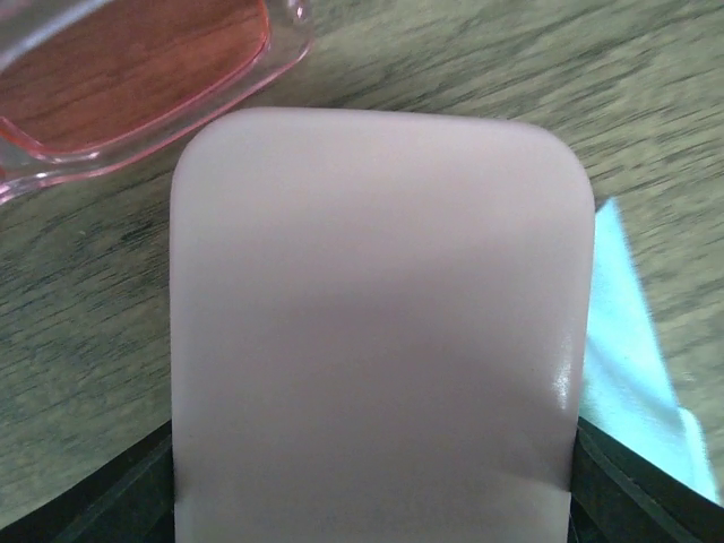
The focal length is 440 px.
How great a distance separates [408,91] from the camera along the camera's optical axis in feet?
0.343

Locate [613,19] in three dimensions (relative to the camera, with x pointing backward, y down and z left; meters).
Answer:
(-0.106, -0.062, -0.060)

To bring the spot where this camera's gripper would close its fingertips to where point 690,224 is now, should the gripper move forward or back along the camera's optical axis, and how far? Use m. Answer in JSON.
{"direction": "forward", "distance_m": 0.018}

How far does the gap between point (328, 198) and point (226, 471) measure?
4.5cm

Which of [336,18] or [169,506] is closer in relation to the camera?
[169,506]

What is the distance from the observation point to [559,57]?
106 mm

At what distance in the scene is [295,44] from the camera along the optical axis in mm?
102

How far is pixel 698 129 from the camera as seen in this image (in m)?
0.111

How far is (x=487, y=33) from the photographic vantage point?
0.343ft

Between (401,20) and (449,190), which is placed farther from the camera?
(401,20)

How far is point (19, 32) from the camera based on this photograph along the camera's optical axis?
98 millimetres

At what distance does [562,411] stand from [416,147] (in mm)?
50

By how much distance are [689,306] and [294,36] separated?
0.396 feet

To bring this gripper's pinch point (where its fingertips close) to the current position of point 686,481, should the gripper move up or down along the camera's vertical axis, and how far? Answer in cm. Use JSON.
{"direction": "down", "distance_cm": 2.1}

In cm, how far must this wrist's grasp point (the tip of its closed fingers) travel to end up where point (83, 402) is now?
7.1

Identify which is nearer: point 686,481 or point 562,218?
point 562,218

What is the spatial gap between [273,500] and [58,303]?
7.2cm

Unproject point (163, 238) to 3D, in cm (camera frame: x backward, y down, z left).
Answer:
(-10.5, -0.9, 4.8)

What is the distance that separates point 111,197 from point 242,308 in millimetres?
55

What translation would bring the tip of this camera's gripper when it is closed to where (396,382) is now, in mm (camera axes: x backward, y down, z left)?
(21, -17, -4)

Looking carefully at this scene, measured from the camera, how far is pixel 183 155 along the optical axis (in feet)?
0.234

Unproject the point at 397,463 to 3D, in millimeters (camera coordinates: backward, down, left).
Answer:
(-75, 32, -5)

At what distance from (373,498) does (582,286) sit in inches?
1.98

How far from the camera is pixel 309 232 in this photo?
7.2 cm

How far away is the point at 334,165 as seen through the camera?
0.235 feet
